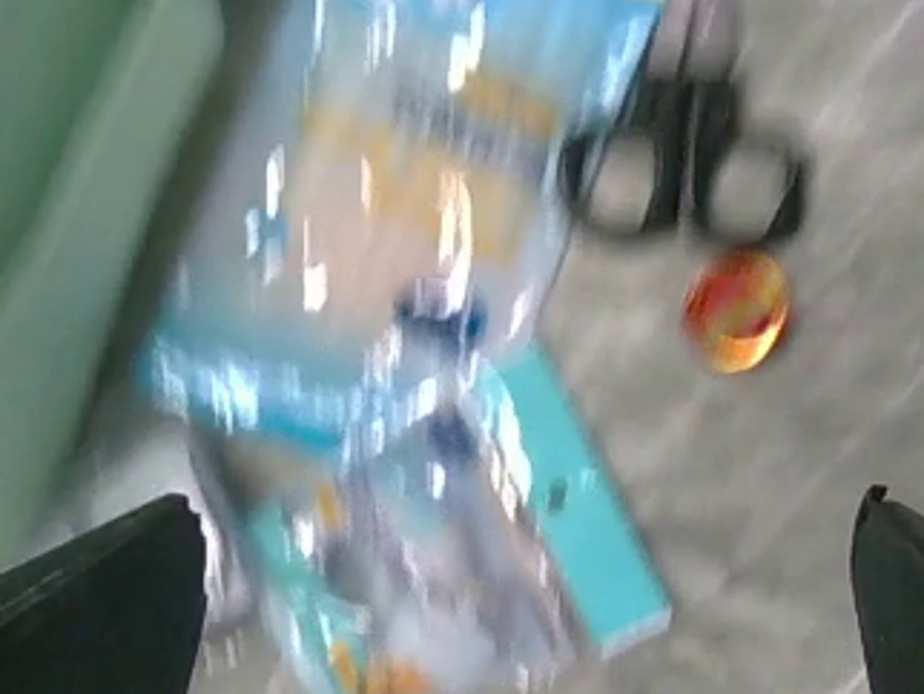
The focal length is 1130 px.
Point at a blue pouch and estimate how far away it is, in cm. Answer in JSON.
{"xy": [377, 248], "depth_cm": 28.9}
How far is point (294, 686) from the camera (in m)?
0.300
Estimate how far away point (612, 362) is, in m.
0.288
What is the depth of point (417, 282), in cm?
28.9
